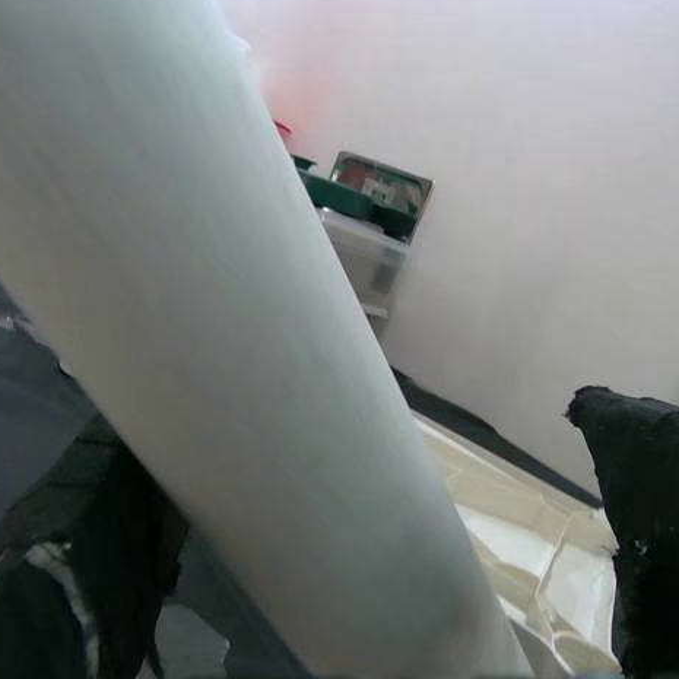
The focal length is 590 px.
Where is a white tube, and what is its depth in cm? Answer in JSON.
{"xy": [85, 117], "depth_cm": 5.6}
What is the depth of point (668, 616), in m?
0.071
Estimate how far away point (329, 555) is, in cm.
6.7
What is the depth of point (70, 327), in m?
0.061
